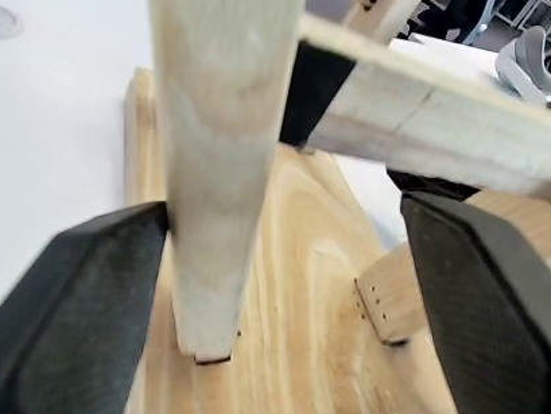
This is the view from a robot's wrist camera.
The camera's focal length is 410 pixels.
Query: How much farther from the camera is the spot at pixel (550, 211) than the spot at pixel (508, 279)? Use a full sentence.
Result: The spot at pixel (550, 211) is farther from the camera than the spot at pixel (508, 279) by 84 millimetres.
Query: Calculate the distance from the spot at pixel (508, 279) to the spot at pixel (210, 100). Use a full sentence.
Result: The spot at pixel (508, 279) and the spot at pixel (210, 100) sit about 54 millimetres from each other.
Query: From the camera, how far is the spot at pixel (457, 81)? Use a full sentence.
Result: From where the picture was taken, the spot at pixel (457, 81) is about 97 millimetres away.
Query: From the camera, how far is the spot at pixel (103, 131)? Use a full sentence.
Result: The spot at pixel (103, 131) has a depth from the camera of 267 millimetres.
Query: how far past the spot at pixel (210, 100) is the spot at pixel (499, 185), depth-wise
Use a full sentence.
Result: Seen from the camera, the spot at pixel (499, 185) lies further off than the spot at pixel (210, 100) by about 66 millimetres.
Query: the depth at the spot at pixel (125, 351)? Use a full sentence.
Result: From the viewpoint of this photo, the spot at pixel (125, 351) is 76 millimetres away.
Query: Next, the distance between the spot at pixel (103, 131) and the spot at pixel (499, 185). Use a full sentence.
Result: A straight line from the spot at pixel (103, 131) to the spot at pixel (499, 185) would be 234 millimetres long.
